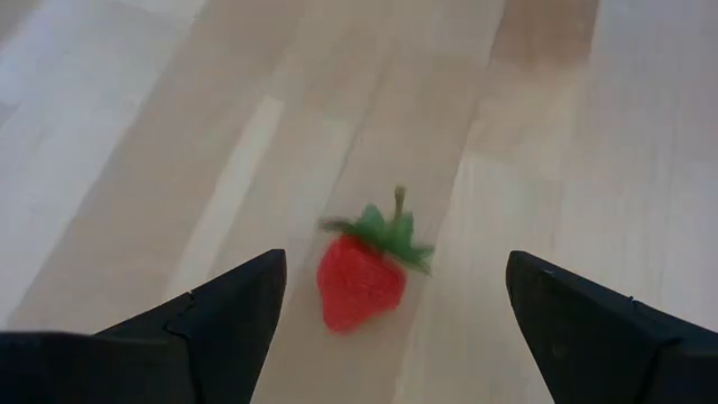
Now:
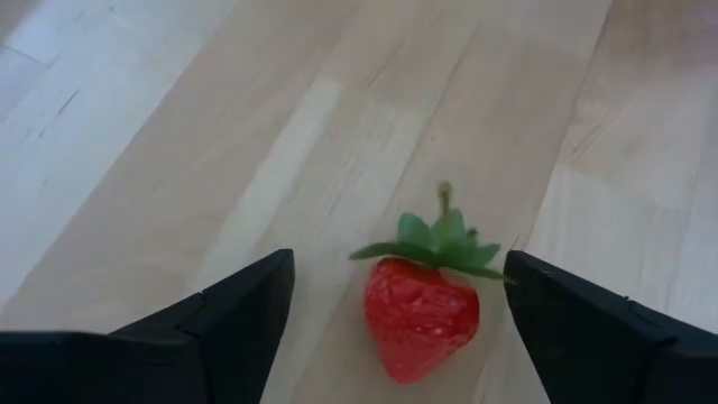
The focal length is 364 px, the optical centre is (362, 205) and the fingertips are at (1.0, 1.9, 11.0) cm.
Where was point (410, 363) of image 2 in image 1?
[349, 318]
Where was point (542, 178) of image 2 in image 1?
[453, 165]
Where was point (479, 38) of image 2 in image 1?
[395, 54]
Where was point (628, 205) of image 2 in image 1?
[521, 180]
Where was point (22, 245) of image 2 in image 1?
[21, 259]
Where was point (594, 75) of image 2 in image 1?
[489, 78]
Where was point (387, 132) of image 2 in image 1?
[325, 139]
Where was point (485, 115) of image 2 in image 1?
[403, 118]
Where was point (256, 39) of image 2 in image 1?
[206, 67]
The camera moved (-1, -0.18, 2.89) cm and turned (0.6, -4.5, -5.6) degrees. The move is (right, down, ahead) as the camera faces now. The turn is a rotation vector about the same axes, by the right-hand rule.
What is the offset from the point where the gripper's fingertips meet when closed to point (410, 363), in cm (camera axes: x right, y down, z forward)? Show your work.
In image 1: (349, 318)
Lens distortion: small
With the camera's turn undone = (349, 318) rotated by (-0.6, 4.5, 5.6) degrees = (366, 322)
Parallax in x = 366 - 410 = -44 px
Pixels from centre = 366 - 362 = 4 px
Depth = (focal length · move right - pixels from centre · move ahead) / parallax = (364 · (-1) - 4 · 2.89) / (-44) = (-364 - 11.56) / (-44) = -375.56 / (-44) = 8.5 cm
Right of the camera = (x - centre x) · depth / focal length = (410 - 362) · 8.5 / 364 = 1.1 cm
Down from the camera = (y - centre y) · depth / focal length = (363 - 205) · 8.5 / 364 = 3.7 cm
From the fingertips = (right, down, depth) - fingertips = (1.1, 3.7, 8.5) - (1.0, 1.9, 11.0) = (0.1, 1.8, -2.5) cm
Between the fingers? maybe
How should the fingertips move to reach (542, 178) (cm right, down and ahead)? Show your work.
In image 1: (453, 165)
Lens distortion: small
With the camera's turn undone = (453, 165) rotated by (-0.6, 4.5, 5.6) degrees = (487, 179)
Parallax in x = 487 - 542 = -55 px
Pixels from centre = 487 - 362 = 125 px
Depth = (focal length · move right - pixels from centre · move ahead) / parallax = (364 · (-1) - 125 · 2.89) / (-55) = (-364 - 361.25) / (-55) = -725.25 / (-55) = 13.2 cm
Right of the camera = (x - centre x) · depth / focal length = (542 - 362) · 13.2 / 364 = 6.5 cm
Down from the camera = (y - centre y) · depth / focal length = (178 - 205) · 13.2 / 364 = -1.0 cm
From the fingertips = (right, down, depth) - fingertips = (6.5, -1.0, 13.2) - (1.0, 1.9, 11.0) = (5.5, -2.9, 2.2) cm
Between the fingers? no
